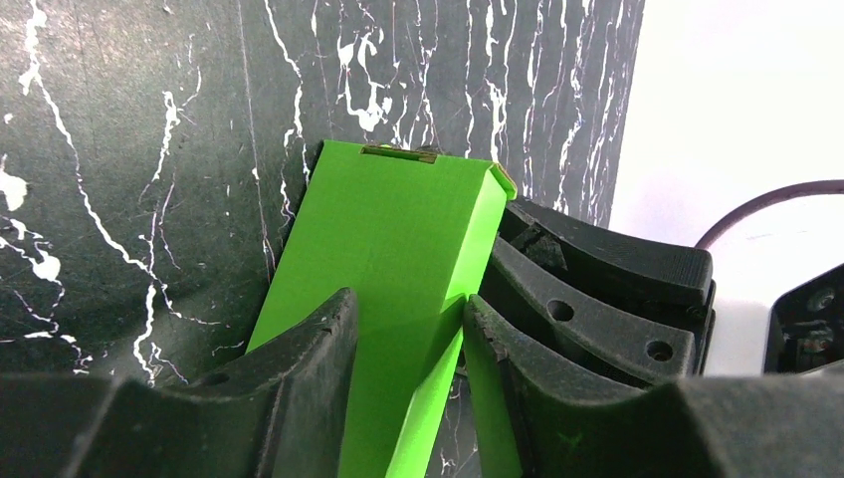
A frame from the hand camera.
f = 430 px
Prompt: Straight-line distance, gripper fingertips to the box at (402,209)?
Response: 0.030 m

